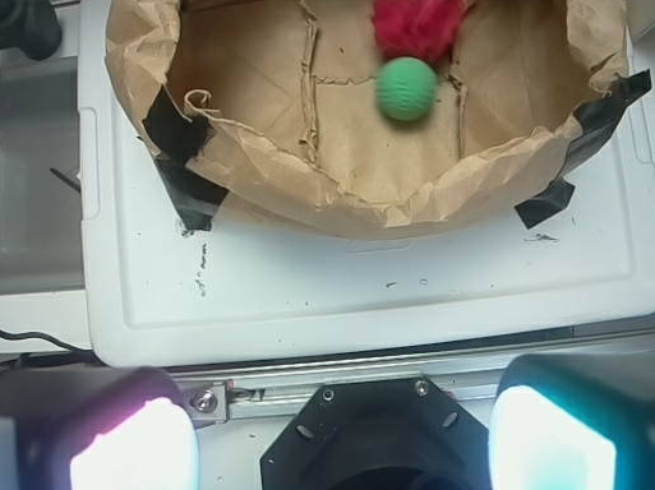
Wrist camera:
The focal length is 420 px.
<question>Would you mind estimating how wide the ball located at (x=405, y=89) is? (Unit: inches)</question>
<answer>~1.6 in</answer>
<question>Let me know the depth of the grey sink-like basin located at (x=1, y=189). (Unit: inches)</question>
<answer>~12.3 in</answer>
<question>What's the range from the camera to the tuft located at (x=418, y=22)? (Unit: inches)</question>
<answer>~10.3 in</answer>
